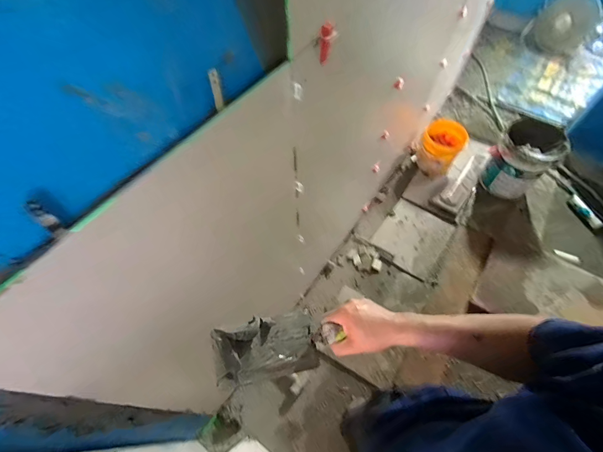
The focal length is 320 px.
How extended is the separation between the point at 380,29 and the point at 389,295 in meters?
1.218

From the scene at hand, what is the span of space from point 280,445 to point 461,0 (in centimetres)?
187.3

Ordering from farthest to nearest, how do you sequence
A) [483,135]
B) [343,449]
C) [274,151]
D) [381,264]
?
[483,135] → [381,264] → [343,449] → [274,151]

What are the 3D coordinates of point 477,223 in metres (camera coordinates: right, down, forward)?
(0.993, -0.014, 1.785)

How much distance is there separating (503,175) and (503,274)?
2.012 ft

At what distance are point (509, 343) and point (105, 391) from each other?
2.194 ft

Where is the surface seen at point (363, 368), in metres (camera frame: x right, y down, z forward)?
(0.272, 0.628, 1.396)

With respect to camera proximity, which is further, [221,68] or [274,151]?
[274,151]

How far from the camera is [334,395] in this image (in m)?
1.331

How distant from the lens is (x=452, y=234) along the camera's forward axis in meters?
1.751

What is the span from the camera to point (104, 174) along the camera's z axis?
1.265 ft

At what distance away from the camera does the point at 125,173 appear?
40.9cm

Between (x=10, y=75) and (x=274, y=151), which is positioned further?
(x=274, y=151)

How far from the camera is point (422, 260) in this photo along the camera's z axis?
1673 mm

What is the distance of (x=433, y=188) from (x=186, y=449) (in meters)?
1.733

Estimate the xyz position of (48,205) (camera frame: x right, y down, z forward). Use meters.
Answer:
(-0.273, -0.022, 0.341)

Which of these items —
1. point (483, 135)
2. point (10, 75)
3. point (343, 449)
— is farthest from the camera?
point (483, 135)

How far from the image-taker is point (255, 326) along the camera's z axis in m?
0.493

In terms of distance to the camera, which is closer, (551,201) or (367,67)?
(367,67)

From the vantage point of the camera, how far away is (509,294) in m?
1.469

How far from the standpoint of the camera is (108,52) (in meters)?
0.321

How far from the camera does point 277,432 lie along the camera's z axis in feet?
4.047

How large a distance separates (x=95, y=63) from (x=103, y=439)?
0.740 m
